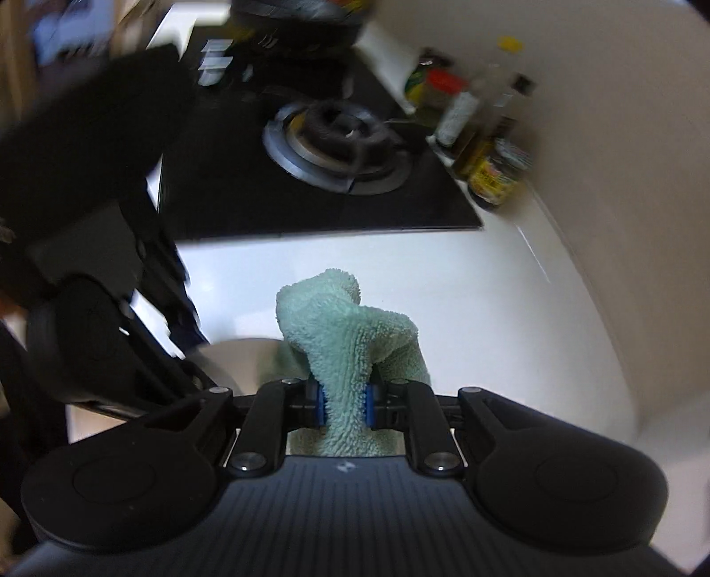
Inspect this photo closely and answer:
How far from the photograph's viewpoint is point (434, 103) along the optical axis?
1.617 feet

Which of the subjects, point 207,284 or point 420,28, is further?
point 420,28

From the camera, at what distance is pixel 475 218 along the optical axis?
435 mm

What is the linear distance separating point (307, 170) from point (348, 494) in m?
0.37

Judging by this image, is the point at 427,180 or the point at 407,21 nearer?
the point at 427,180

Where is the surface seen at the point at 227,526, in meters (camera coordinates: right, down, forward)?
(-0.017, 0.036, 0.037)

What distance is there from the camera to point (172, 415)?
7.0 centimetres

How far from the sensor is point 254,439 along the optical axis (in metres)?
0.06

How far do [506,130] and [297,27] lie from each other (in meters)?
0.43

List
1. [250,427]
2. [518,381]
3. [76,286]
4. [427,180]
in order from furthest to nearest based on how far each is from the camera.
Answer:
[427,180], [518,381], [76,286], [250,427]

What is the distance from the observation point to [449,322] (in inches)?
13.08

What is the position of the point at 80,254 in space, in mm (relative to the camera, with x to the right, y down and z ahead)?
(-99, -12, 95)

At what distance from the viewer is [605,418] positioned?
1.059ft

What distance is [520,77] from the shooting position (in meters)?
0.36

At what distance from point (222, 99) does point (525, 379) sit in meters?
0.55

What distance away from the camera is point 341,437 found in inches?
3.89

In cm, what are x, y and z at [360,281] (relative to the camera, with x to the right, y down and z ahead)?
(1.8, -0.4, 32.4)

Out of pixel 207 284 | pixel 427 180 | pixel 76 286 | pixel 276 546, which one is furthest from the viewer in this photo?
pixel 427 180

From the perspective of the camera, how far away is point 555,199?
15.79 inches

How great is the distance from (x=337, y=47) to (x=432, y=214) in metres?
0.48

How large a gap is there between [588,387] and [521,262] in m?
0.21

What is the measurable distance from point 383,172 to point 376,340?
0.35m

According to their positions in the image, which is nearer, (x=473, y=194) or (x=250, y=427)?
(x=250, y=427)
